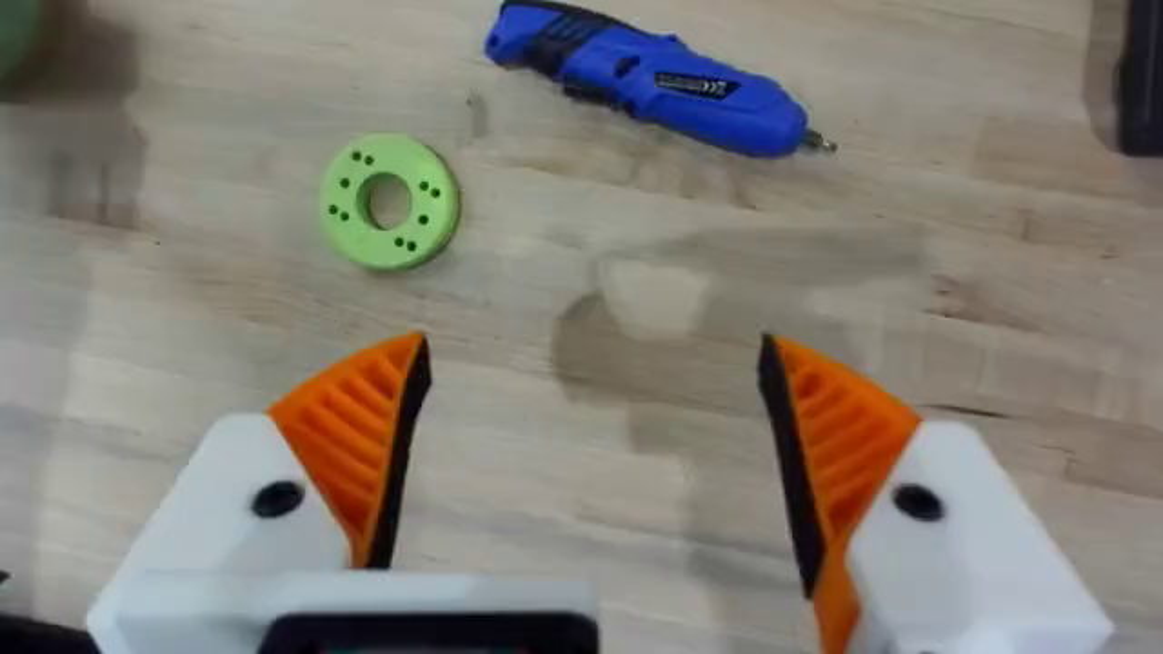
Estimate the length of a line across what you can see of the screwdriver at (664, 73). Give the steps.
Actual size ≈ 5.2 cm
Edge pixels: (648, 122), (676, 39)
Apparent size = √((676 − 648)² + (122 − 39)²) = 88 px
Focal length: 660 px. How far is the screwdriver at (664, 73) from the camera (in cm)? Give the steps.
Depth = focal length × actual size / apparent size = 660 × 5.2 / 88 = 39.0 cm
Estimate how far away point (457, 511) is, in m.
0.46
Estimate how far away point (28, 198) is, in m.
0.47
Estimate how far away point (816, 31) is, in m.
0.43
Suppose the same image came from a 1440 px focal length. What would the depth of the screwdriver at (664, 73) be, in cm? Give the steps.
Depth = focal length × actual size / apparent size = 1440 × 5.2 / 88 = 85.1 cm
